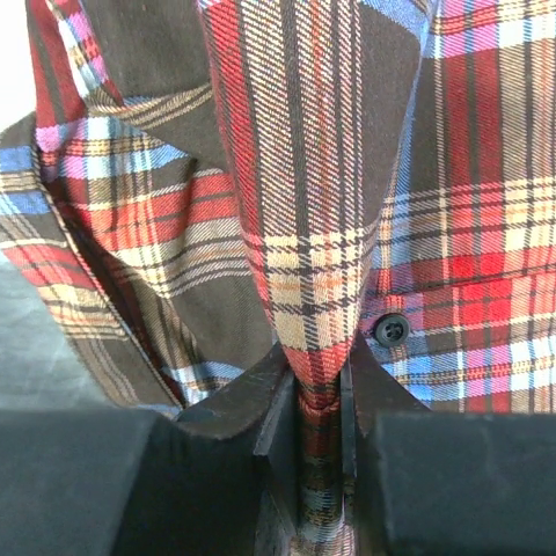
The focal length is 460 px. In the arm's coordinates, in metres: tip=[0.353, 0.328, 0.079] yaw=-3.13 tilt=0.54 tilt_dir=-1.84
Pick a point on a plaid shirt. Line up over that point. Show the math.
Plaid shirt: at (309, 209)
Going straight down, the gripper lands at: (325, 332)
Gap right in the picture ≈ -0.007 m
Gap up in the picture ≈ 0.051 m
Picture right, in the arm's axes = (cos(yaw), sin(yaw)) = (cos(-3.13), sin(-3.13)) = (-1.000, -0.012)
Picture up, in the arm's axes = (-sin(yaw), cos(yaw)) = (0.012, -1.000)
Move = gap right · picture right + gap up · picture up = -0.007 · (-1.000, -0.012) + 0.051 · (0.012, -1.000) = (0.008, -0.051) m
Target = tip + move = (0.353, 0.328) + (0.008, -0.051) = (0.361, 0.277) m
Length of the move = √(0.008² + (-0.051)²) = 0.052 m
Already lined up (within 0.02 m)? 0.052 ≥ 0.02, so no
